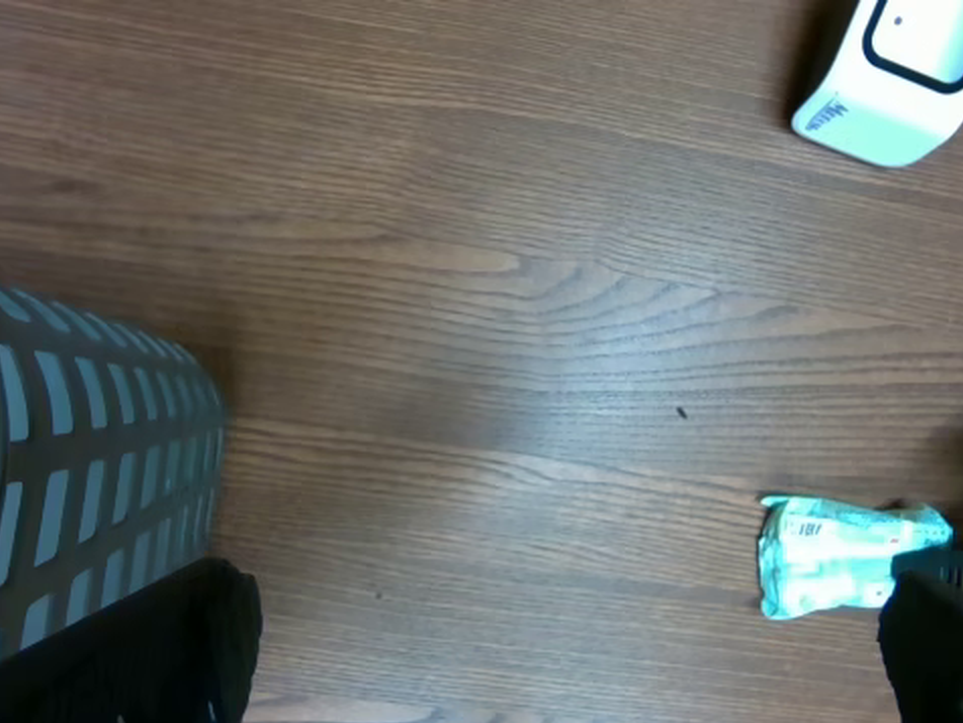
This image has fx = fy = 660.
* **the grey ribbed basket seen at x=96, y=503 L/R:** left
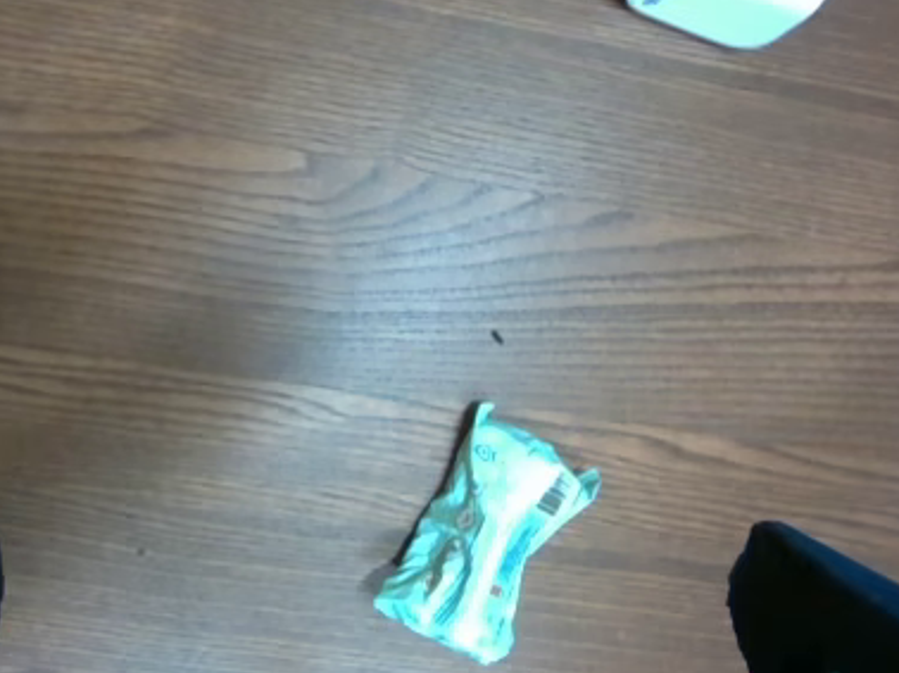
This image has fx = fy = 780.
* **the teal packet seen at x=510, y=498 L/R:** right
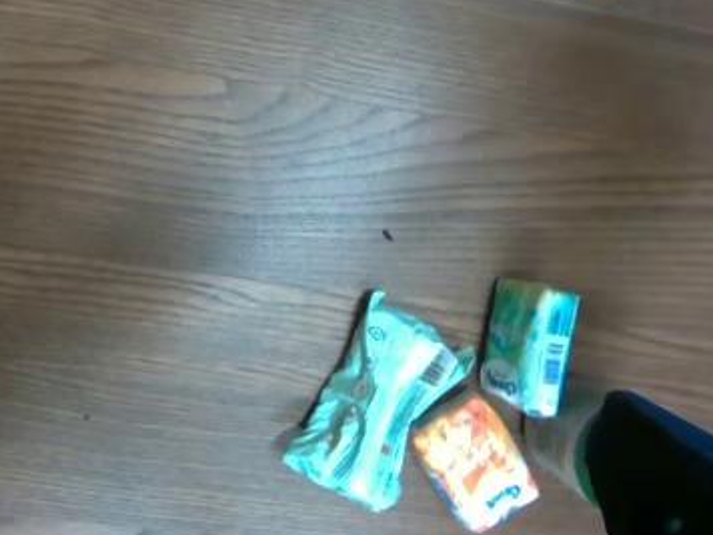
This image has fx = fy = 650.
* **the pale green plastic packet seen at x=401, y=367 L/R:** right
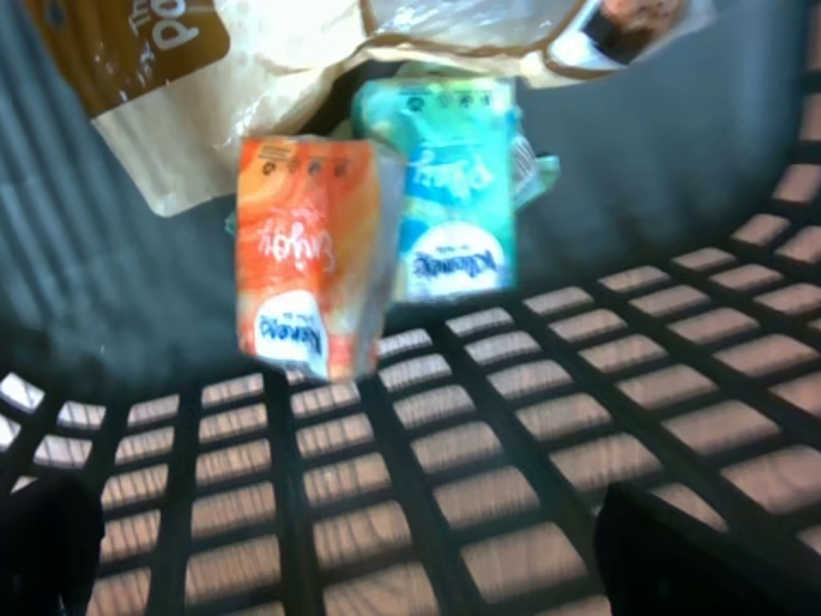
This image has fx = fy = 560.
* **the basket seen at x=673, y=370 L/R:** right
